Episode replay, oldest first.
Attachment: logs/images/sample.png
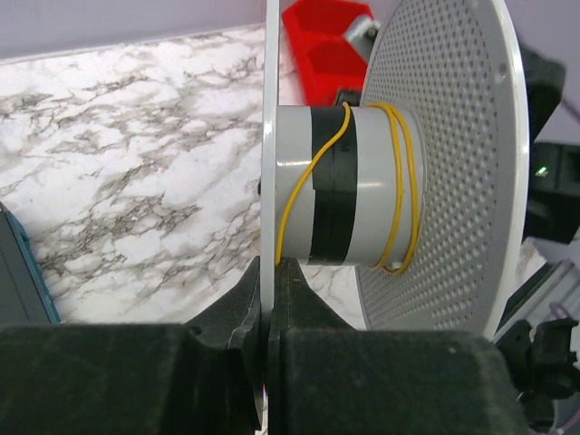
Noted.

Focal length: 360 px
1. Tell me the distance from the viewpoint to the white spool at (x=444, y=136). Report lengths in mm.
128 millimetres
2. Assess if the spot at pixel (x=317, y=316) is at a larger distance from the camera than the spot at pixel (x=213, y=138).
no
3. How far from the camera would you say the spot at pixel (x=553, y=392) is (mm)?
457 millimetres
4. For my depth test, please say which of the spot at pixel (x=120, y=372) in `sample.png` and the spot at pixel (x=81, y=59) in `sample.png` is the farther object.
the spot at pixel (x=81, y=59) in `sample.png`
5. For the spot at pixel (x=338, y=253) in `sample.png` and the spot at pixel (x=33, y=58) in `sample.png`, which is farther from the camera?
the spot at pixel (x=33, y=58) in `sample.png`
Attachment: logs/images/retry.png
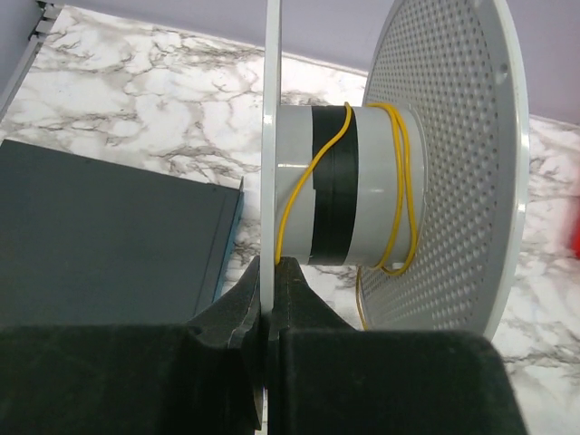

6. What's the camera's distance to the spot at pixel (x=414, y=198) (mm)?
143 millimetres
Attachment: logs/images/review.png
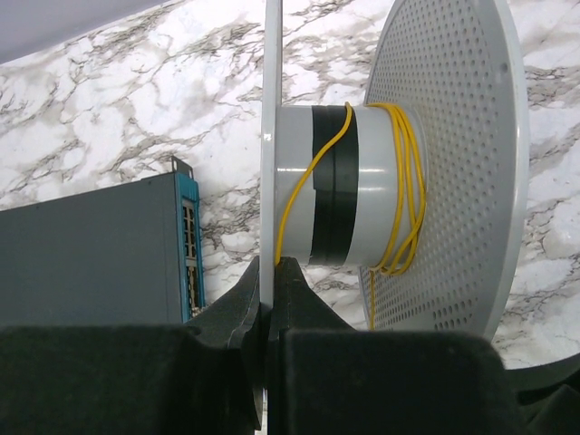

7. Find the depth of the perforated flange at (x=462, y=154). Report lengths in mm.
116 millimetres
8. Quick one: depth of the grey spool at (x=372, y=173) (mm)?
145 millimetres
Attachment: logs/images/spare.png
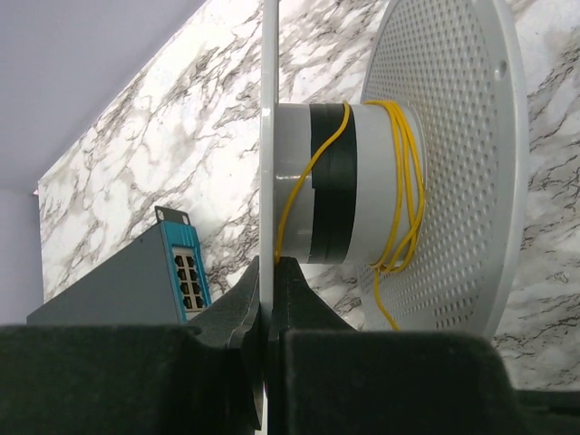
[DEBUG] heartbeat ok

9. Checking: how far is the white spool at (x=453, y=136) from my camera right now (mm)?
122 millimetres
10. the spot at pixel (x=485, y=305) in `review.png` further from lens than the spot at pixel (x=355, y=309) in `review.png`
no
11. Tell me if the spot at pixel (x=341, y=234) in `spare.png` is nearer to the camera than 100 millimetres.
no
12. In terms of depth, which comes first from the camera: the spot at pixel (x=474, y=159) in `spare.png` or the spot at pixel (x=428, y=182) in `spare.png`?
the spot at pixel (x=474, y=159) in `spare.png`
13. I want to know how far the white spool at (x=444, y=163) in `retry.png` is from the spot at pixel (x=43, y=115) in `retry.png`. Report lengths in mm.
543 millimetres
